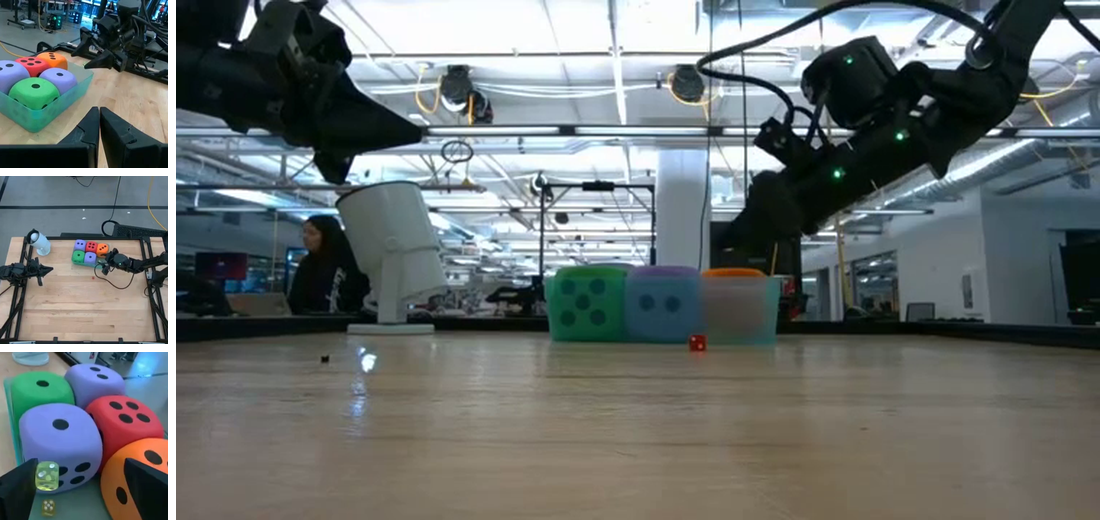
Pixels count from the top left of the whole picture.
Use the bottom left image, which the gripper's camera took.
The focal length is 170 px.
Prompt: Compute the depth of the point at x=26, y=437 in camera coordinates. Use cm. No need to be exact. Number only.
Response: 16

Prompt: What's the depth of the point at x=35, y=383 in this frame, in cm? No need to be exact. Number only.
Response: 22

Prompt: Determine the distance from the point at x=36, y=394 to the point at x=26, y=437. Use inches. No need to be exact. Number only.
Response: 3

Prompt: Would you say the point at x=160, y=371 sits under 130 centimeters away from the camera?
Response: no

